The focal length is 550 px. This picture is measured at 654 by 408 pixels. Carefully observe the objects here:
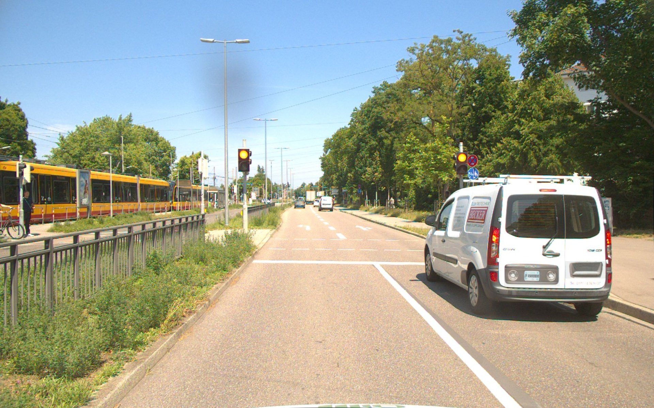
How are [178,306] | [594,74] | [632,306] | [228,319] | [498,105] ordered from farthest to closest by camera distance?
[498,105] → [594,74] → [632,306] → [228,319] → [178,306]

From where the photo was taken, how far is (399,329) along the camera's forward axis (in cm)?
652

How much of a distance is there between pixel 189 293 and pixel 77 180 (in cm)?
2479

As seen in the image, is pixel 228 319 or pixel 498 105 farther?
pixel 498 105

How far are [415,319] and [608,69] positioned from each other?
1678 cm

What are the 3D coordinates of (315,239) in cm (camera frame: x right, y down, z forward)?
(-62, 138, 2070)

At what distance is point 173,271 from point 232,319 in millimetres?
3300

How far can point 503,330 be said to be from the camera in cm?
675

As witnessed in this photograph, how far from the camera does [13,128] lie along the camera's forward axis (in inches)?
2886

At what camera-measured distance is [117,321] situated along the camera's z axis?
4932mm

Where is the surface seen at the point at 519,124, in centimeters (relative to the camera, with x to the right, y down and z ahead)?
(1393, -539, 4098)

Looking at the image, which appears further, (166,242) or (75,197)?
(75,197)

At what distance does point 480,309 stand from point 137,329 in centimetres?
449

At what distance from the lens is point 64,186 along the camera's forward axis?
33.2 meters

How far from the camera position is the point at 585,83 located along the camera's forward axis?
21.1 m

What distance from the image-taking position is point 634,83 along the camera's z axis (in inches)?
779

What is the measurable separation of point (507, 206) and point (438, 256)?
10.1 ft

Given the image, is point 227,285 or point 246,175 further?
point 246,175

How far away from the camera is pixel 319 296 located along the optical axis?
28.5ft

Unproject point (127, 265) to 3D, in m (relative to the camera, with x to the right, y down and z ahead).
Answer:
(-3.32, 1.00, 8.92)

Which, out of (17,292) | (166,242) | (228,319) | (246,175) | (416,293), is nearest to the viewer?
(17,292)

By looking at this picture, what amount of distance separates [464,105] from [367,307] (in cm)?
4692

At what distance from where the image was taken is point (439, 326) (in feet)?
22.2
